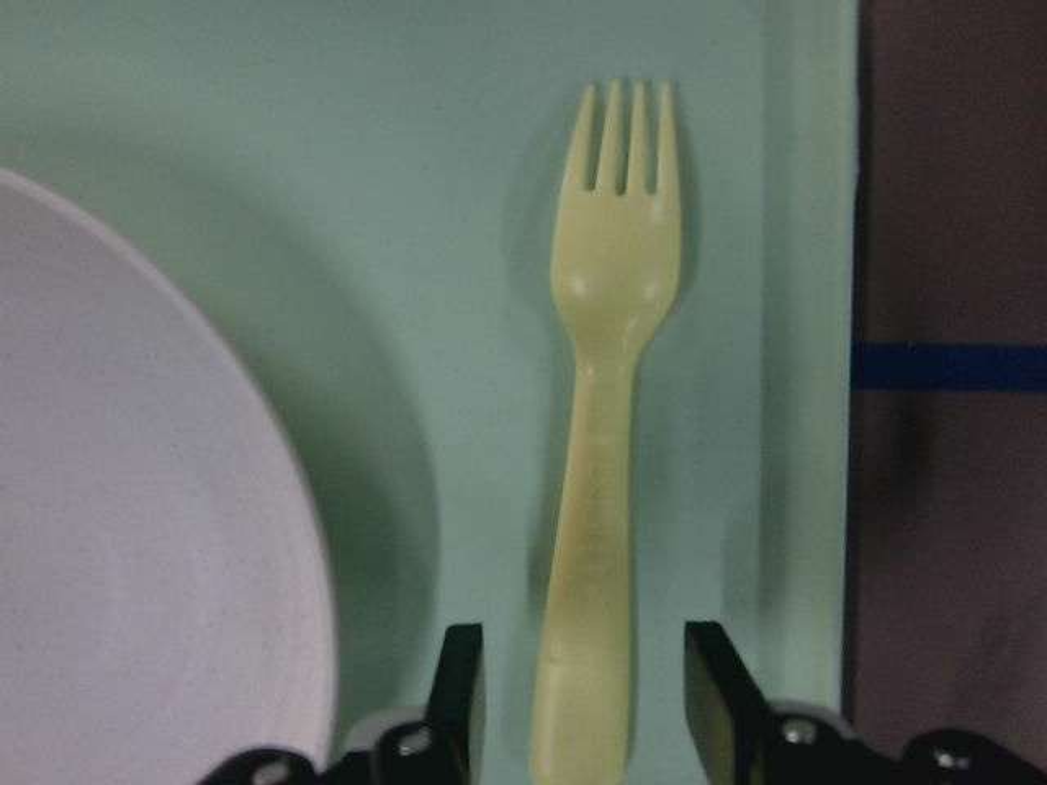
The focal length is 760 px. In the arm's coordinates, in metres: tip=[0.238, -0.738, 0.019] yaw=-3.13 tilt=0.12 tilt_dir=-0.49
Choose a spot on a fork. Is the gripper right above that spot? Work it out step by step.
Fork: pixel (615, 244)
Spot straight below the gripper: (584, 654)
Offset right in the image ≈ 0.009 m
Offset up in the image ≈ 0.090 m
Image right, in the arm's axes = (cos(yaw), sin(yaw)) = (cos(-3.13), sin(-3.13)) = (-1.000, -0.012)
Image up, in the arm's axes = (-sin(yaw), cos(yaw)) = (0.012, -1.000)
Move = offset right × image right + offset up × image up = 0.009 × (-1.000, -0.012) + 0.090 × (0.012, -1.000) = (-0.008, -0.090) m
Goal = tip + move = (0.238, -0.738) + (-0.008, -0.090) = (0.230, -0.828) m
Distance to move = √((-0.008)² + (-0.090)²) = 0.090 m
Lined up (within 0.02 m)? 0.090 ≥ 0.02, so no
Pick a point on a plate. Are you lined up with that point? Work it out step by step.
Plate: pixel (169, 638)
Spot straight below the gripper: (584, 654)
Offset right in the image ≈ -0.098 m
Offset up in the image ≈ 0.001 m
Image right, in the arm's axes = (cos(yaw), sin(yaw)) = (cos(-3.13), sin(-3.13)) = (-1.000, -0.012)
Image up, in the arm's axes = (-sin(yaw), cos(yaw)) = (0.012, -1.000)
Move = offset right × image right + offset up × image up = -0.098 × (-1.000, -0.012) + 0.001 × (0.012, -1.000) = (0.098, 0.000) m
Goal = tip + move = (0.238, -0.738) + (0.098, 0.000) = (0.336, -0.738) m
Distance to move = √(0.098² + 0.000²) = 0.098 m
Lined up (within 0.02 m)? 0.098 ≥ 0.02, so no
